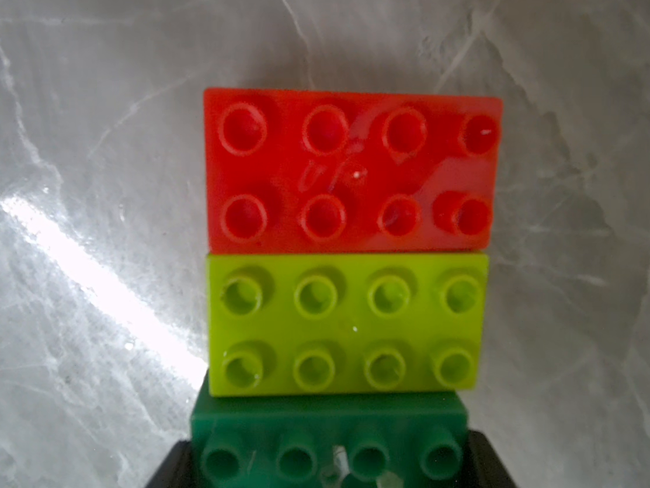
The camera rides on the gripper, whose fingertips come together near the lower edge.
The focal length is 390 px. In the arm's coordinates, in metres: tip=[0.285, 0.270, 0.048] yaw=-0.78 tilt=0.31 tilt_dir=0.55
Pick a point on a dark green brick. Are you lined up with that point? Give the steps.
Dark green brick: at (327, 420)
Going straight down, the gripper lands at: (302, 464)
Offset right in the image ~ 0.006 m
Offset up in the image ~ 0.014 m
Image right, in the arm's axes = (cos(yaw), sin(yaw)) = (cos(-0.78), sin(-0.78)) = (0.711, -0.703)
Image up, in the arm's axes = (-sin(yaw), cos(yaw)) = (0.703, 0.711)
Move = offset right * image right + offset up * image up = 0.006 * (0.711, -0.703) + 0.014 * (0.703, 0.711) = (0.014, 0.006) m
Goal = tip + move = (0.285, 0.270) + (0.014, 0.006) = (0.299, 0.276) m
Distance to move = sqrt(0.014**2 + 0.006**2) = 0.015 m
Lined up (within 0.02 m)? 0.015 < 0.02, so yes
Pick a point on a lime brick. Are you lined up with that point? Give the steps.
Lime brick: at (346, 325)
Going straight down, the gripper lands at: (302, 464)
Offset right in the image ~ 0.009 m
Offset up in the image ~ 0.033 m
Image right, in the arm's axes = (cos(yaw), sin(yaw)) = (cos(-0.78), sin(-0.78)) = (0.711, -0.703)
Image up, in the arm's axes = (-sin(yaw), cos(yaw)) = (0.703, 0.711)
Move = offset right * image right + offset up * image up = 0.009 * (0.711, -0.703) + 0.033 * (0.703, 0.711) = (0.030, 0.017) m
Goal = tip + move = (0.285, 0.270) + (0.030, 0.017) = (0.315, 0.287) m
Distance to move = sqrt(0.030**2 + 0.017**2) = 0.034 m
Lined up (within 0.02 m)? 0.034 >= 0.02, so no
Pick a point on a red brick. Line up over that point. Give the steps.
Red brick: at (353, 169)
Going straight down, the gripper lands at: (302, 464)
Offset right in the image ~ 0.010 m
Offset up in the image ~ 0.066 m
Image right, in the arm's axes = (cos(yaw), sin(yaw)) = (cos(-0.78), sin(-0.78)) = (0.711, -0.703)
Image up, in the arm's axes = (-sin(yaw), cos(yaw)) = (0.703, 0.711)
Move = offset right * image right + offset up * image up = 0.010 * (0.711, -0.703) + 0.066 * (0.703, 0.711) = (0.054, 0.040) m
Goal = tip + move = (0.285, 0.270) + (0.054, 0.040) = (0.339, 0.310) m
Distance to move = sqrt(0.054**2 + 0.040**2) = 0.067 m
Lined up to begin with (within 0.02 m)? 0.067 >= 0.02, so no
